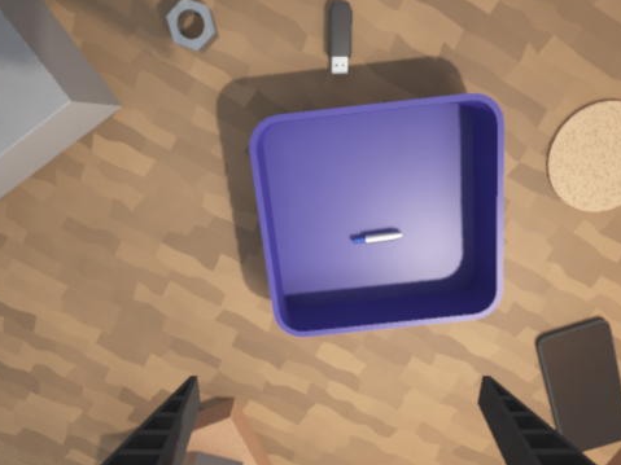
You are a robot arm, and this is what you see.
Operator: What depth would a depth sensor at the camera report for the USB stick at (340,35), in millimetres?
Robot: 329mm
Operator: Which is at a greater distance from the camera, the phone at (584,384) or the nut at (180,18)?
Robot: the phone
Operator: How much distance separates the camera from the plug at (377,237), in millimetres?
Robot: 367mm
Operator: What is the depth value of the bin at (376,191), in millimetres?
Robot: 366mm
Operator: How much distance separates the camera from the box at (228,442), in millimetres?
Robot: 398mm
